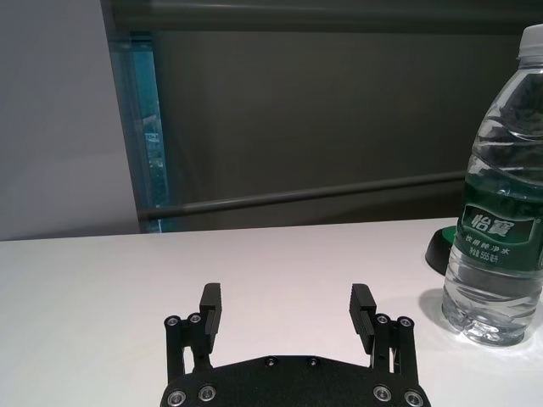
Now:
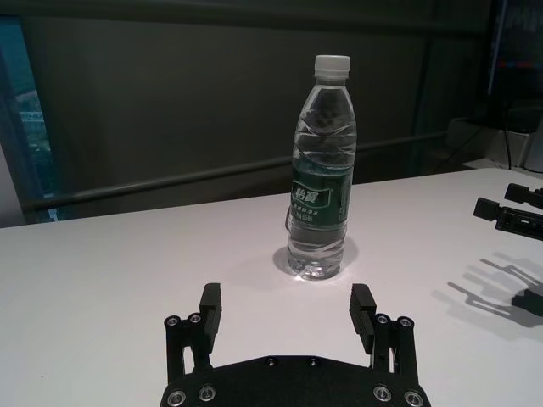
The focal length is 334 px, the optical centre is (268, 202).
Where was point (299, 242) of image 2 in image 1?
[471, 288]
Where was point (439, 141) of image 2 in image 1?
out of view
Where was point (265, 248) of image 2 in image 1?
[405, 287]
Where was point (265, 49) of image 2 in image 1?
[384, 60]
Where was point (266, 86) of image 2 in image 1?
[382, 100]
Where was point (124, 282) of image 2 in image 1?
[237, 313]
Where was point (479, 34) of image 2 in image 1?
out of view
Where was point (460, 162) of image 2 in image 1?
out of view
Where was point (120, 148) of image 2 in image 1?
[227, 163]
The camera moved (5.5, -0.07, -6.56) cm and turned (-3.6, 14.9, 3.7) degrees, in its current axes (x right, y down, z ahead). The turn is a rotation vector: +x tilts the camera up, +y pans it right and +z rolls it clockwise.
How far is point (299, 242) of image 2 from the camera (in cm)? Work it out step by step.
In image 1: (471, 288)
Lens distortion: small
Without the rotation = (471, 288) rotated by (3.6, -14.9, -3.7) degrees = (368, 249)
Disparity in x = 368 − 299 = 69 px
Pixels from centre = 368 − 268 = 100 px
Depth = (focal length × move right − pixels from centre × move ahead) ÷ disparity = (334 × 5.5 − 100 × (-6.56)) ÷ 69 = (1837 − (-656)) ÷ 69 = 2493 ÷ 69 = 36.1 cm
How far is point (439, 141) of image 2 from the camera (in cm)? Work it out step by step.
In image 1: out of view, so can't triangulate
Depth ≈ 122.5 cm
